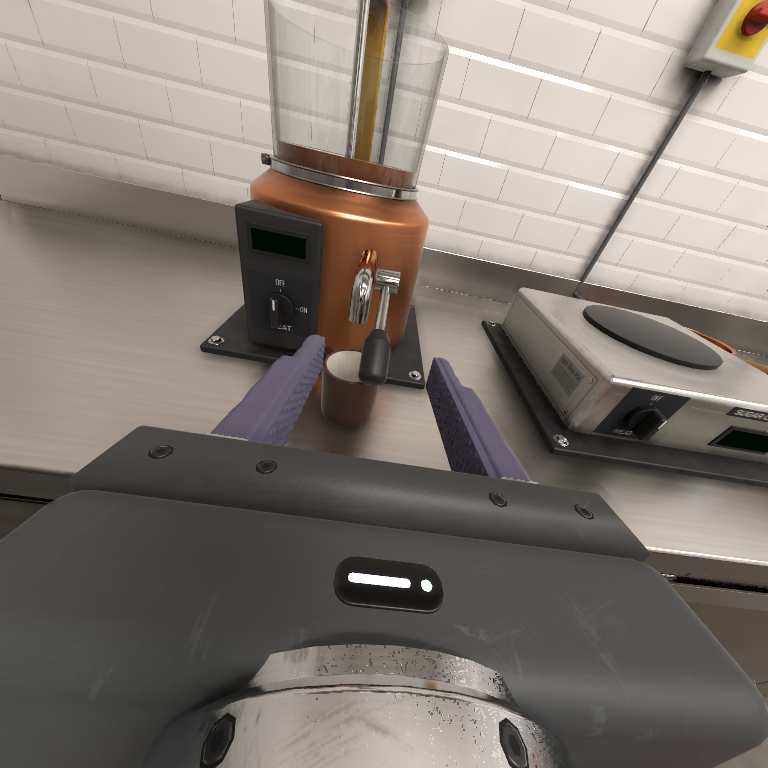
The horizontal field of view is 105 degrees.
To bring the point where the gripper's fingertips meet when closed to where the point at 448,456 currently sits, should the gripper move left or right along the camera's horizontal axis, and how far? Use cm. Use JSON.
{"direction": "right", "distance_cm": 3.6}

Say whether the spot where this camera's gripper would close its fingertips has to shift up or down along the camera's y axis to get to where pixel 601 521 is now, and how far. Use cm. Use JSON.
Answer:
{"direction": "down", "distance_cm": 5.1}

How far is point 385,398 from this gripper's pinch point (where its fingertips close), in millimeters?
197

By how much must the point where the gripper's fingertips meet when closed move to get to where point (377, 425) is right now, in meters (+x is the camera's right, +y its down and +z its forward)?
(-0.003, 0.066, 0.150)

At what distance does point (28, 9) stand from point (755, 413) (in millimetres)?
1359

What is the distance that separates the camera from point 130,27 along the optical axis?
1.815 feet

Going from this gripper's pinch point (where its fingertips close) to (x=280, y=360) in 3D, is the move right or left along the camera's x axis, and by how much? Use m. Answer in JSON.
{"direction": "left", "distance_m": 0.049}

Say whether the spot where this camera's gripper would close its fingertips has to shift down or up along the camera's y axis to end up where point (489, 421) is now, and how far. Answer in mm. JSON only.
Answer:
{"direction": "down", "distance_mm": 33}

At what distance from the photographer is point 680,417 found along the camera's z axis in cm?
37.0

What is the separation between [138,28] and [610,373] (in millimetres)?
1015

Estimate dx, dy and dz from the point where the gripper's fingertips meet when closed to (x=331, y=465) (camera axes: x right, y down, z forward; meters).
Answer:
(-0.009, 0.036, -0.133)

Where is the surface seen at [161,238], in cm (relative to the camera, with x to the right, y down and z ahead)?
(-55.2, -36.1, 72.1)

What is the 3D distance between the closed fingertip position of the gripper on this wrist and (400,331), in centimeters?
28.3

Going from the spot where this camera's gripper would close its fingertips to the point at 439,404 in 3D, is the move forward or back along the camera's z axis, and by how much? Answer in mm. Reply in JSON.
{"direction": "back", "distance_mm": 36}

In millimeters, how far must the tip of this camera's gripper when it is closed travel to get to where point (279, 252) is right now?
217

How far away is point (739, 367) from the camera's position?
0.449 metres

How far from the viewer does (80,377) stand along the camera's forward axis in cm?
32.8

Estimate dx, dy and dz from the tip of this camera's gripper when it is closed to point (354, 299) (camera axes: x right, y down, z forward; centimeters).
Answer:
(-2.4, -6.6, 7.3)

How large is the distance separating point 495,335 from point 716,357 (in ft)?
1.068

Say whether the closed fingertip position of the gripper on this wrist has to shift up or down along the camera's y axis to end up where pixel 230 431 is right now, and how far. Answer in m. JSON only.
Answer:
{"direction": "down", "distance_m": 0.031}
